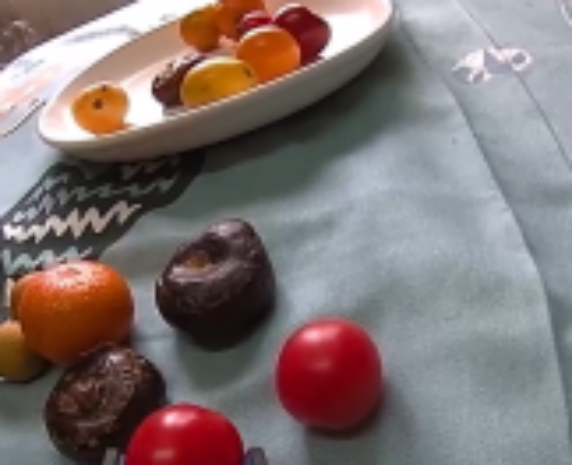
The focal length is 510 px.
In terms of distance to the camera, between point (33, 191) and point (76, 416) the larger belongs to point (33, 191).
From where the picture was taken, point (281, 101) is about 249 mm away.
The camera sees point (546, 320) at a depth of 131 mm.
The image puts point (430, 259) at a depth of 164 mm.
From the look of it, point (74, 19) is 1161 mm from the camera.
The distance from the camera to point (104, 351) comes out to 161 mm.
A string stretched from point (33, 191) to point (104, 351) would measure 204 mm.
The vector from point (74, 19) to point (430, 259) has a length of 1283 mm.
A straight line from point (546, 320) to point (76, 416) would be 145 mm long.
